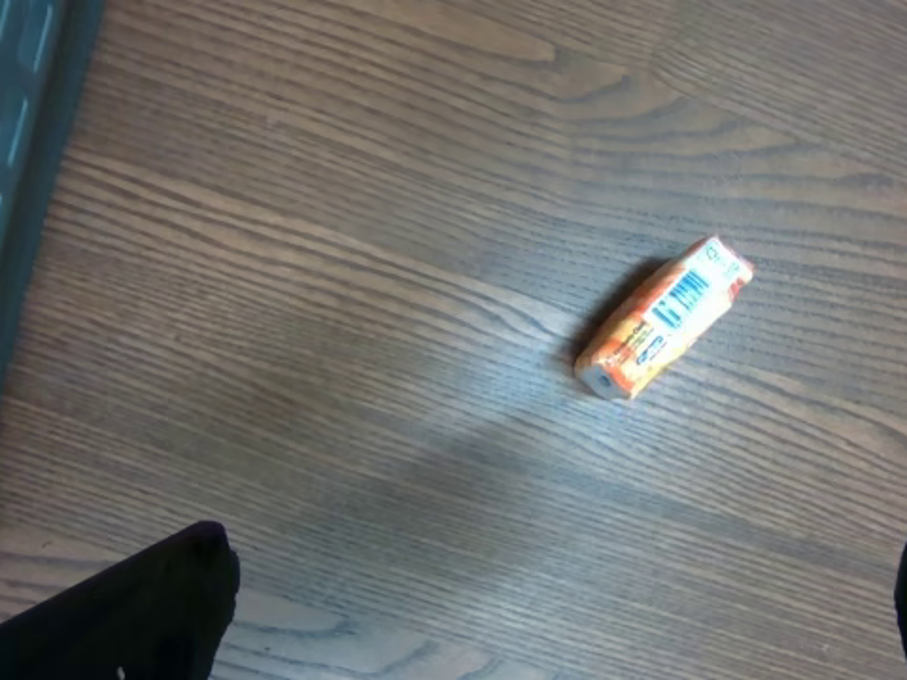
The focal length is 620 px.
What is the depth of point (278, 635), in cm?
26.7
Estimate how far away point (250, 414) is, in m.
0.271
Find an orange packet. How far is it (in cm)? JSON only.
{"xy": [679, 301], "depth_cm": 24.7}
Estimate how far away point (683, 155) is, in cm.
30.5
